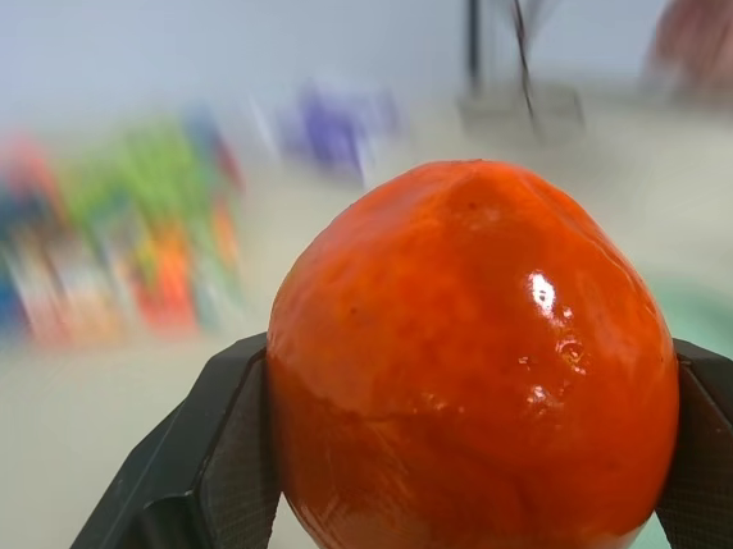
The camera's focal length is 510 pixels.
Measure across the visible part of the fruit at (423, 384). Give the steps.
True size ≈ 5.8 cm
Edge pixels: (271, 384), (677, 384)
Size in pixels = 677 - 271 = 406 px
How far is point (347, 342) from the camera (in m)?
0.066
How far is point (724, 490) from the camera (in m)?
0.065
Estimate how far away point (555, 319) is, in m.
0.062
